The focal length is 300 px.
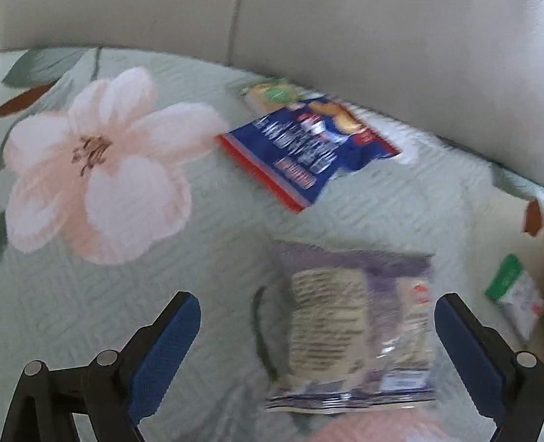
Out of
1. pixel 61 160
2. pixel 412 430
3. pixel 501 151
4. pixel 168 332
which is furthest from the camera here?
pixel 501 151

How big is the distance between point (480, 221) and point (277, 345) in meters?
0.232

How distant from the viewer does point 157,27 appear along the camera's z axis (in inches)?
9.29

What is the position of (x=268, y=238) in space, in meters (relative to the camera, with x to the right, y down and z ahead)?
(-0.002, 0.013, 0.229)

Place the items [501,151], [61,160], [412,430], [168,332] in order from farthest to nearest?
[501,151] > [61,160] > [412,430] > [168,332]

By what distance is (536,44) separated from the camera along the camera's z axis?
0.550 feet

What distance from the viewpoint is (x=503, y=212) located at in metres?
0.271

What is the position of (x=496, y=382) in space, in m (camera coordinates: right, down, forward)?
(0.055, 0.043, 0.053)

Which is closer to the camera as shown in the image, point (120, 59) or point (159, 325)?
point (159, 325)

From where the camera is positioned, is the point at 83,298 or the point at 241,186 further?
the point at 241,186

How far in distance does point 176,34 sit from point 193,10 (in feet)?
0.109

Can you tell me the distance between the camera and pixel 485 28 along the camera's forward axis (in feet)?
0.580

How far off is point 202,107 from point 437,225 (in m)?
0.236

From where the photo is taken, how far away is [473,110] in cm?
25.3

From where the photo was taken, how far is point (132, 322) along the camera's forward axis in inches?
7.49

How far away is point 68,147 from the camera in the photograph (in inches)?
8.95

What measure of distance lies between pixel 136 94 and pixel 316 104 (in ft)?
0.550

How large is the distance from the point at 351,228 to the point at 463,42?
19.8 cm

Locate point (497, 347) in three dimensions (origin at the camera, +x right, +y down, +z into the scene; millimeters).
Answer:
(61, 37, 62)

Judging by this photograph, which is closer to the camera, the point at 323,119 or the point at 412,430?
the point at 412,430

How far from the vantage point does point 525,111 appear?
0.757 ft

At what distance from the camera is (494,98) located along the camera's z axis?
0.231m

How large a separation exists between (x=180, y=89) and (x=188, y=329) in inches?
9.15
